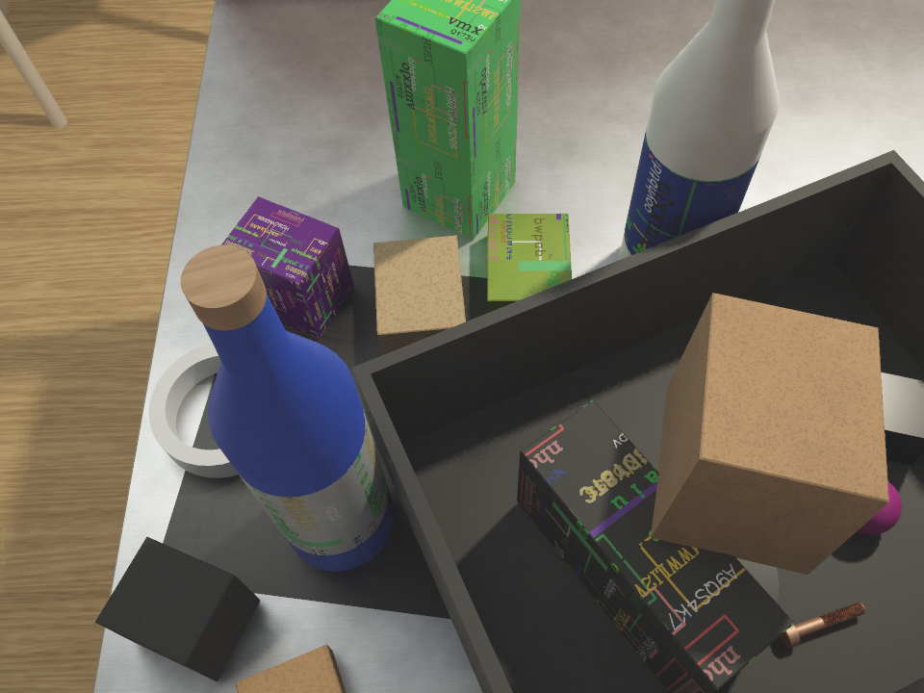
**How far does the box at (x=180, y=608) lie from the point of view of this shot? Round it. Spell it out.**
fifty-one centimetres

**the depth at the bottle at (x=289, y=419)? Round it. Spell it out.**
forty centimetres

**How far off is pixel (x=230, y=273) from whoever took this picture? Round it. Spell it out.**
thirty-four centimetres

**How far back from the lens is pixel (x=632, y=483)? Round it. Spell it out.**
fifty centimetres

